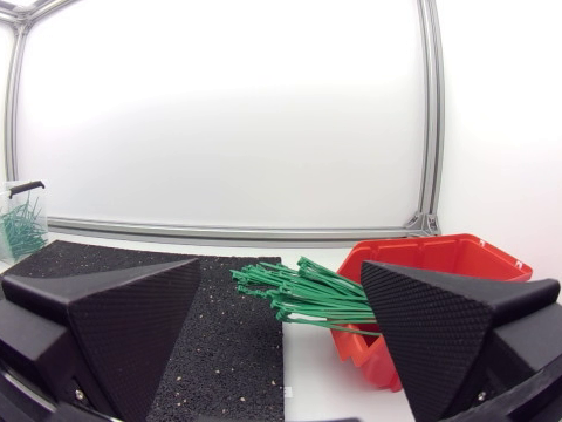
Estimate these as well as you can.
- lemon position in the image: no lemon in view
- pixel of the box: (434, 264)
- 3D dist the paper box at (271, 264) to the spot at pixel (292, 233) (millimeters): no paper box in this image
